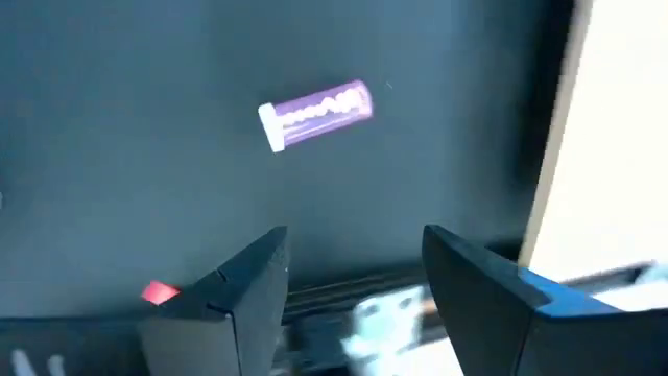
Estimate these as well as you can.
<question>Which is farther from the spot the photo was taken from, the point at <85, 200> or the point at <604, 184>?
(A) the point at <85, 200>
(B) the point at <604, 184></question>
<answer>B</answer>
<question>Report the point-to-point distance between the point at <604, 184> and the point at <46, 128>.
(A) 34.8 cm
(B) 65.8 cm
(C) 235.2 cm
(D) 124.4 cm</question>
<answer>A</answer>
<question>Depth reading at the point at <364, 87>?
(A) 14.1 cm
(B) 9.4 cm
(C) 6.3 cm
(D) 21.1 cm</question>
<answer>D</answer>
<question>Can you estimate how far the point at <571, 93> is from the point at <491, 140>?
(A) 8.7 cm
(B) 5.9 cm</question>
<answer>B</answer>
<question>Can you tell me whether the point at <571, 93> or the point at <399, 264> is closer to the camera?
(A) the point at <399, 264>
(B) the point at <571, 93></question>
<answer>B</answer>
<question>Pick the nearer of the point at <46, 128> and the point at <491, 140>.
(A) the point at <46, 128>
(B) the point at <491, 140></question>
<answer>A</answer>
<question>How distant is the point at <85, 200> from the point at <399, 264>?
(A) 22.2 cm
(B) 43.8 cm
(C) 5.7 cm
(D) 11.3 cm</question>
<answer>A</answer>
